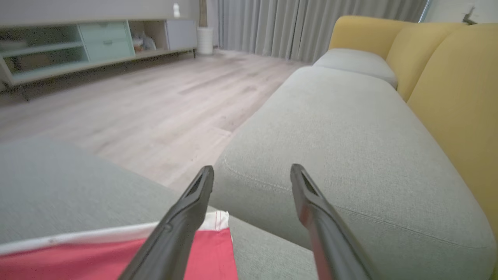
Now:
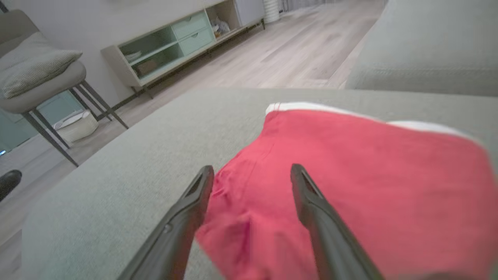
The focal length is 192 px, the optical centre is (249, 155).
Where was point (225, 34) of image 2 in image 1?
[148, 52]
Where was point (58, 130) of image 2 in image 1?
out of view
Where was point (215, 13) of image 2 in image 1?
[143, 27]
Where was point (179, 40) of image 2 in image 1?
[85, 44]
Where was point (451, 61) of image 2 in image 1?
[287, 180]
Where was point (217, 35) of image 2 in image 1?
[138, 50]
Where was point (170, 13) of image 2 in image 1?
[84, 10]
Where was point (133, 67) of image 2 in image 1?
[9, 58]
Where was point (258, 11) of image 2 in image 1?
[189, 41]
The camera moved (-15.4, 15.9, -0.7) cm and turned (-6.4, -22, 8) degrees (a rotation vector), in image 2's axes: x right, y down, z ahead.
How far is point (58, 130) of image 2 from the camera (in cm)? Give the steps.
Same point in image 1: out of view, so can't triangulate
Depth: about 147.3 cm
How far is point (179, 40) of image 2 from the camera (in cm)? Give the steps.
Same point in image 1: (85, 44)
Lens distortion: too large to triangulate
Depth: about 182.9 cm
